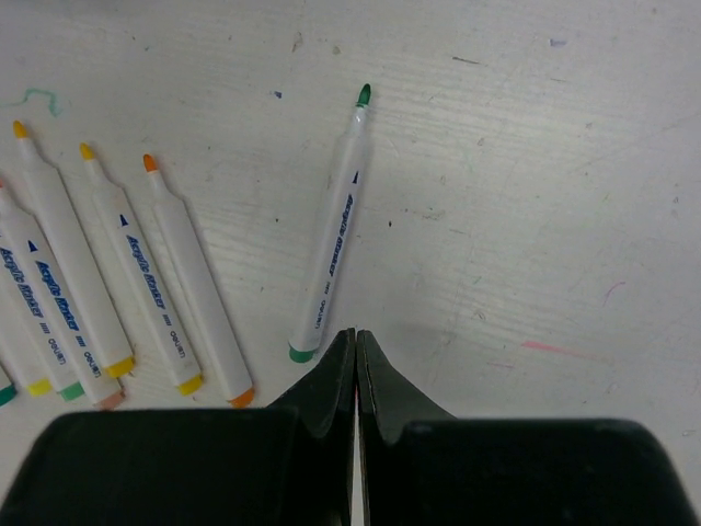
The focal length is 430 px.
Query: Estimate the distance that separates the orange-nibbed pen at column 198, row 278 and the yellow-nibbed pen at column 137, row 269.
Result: Around 25 mm
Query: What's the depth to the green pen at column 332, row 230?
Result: Around 173 mm
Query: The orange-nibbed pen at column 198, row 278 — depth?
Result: Around 181 mm
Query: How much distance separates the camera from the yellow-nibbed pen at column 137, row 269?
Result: Around 177 mm
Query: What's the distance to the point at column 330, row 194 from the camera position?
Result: Around 170 mm
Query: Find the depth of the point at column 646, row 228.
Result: Around 166 mm
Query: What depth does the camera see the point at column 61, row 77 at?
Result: Around 170 mm
